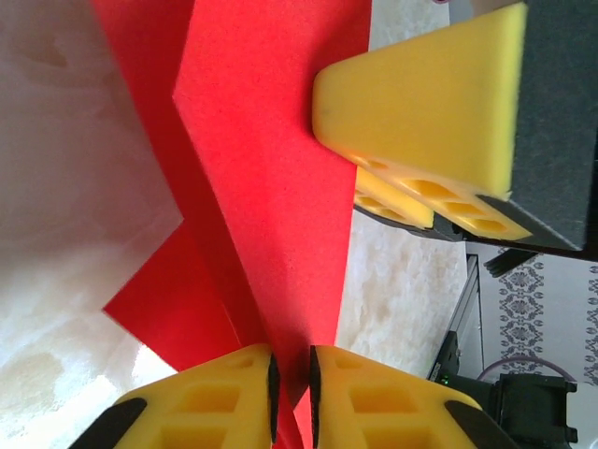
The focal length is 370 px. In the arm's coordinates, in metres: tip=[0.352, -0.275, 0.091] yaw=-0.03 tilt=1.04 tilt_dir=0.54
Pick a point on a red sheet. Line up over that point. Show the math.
Red sheet: at (264, 195)
Going straight down, the gripper lands at: (296, 361)
Error right in the image ≈ -0.018 m
Error up in the image ≈ 0.040 m
Image right, in the arm's axes = (cos(yaw), sin(yaw)) = (cos(-0.03), sin(-0.03)) = (1.000, -0.030)
Image up, in the arm's axes = (-sin(yaw), cos(yaw)) = (0.030, 1.000)
Move = error right × image right + error up × image up = -0.018 × (1.000, -0.030) + 0.040 × (0.030, 1.000) = (-0.017, 0.041) m
New position = tip + move = (0.352, -0.275) + (-0.017, 0.041) = (0.335, -0.234) m
Length of the move = √((-0.017)² + 0.041²) = 0.044 m
Lined up before the move (within 0.02 m)? 0.044 ≥ 0.02, so no
